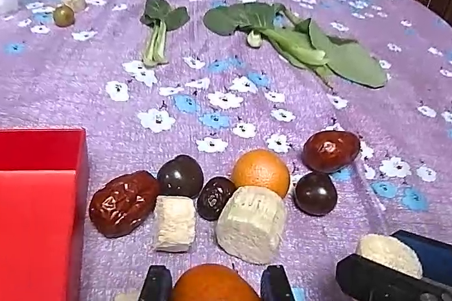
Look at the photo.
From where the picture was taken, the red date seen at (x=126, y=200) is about 8.1 inches away.
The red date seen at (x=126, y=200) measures 1.1 inches across.
